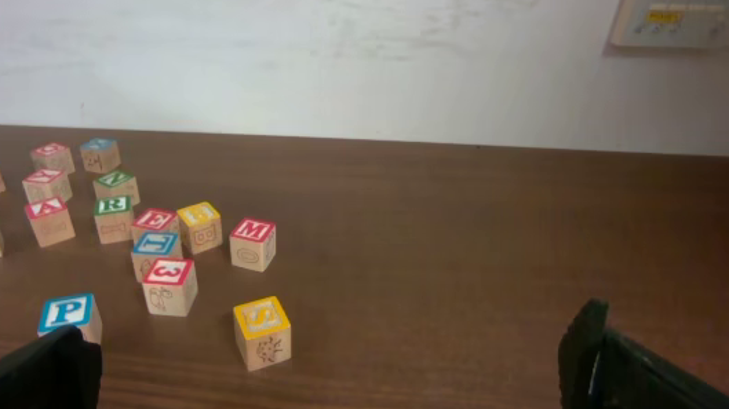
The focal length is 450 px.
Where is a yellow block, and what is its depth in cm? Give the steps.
Location: (259, 314)
Endpoints: (240, 324), (283, 310)
Size in the image = √((283 − 240)² + (324 − 310)²) = 45 px
Real size ≈ 3.0 cm
Depth = focal length × real size ÷ size in the image = 450 × 3.0 ÷ 45 = 30.0 cm
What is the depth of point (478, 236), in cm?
43.3
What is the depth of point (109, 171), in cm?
52.9
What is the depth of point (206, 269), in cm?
38.1
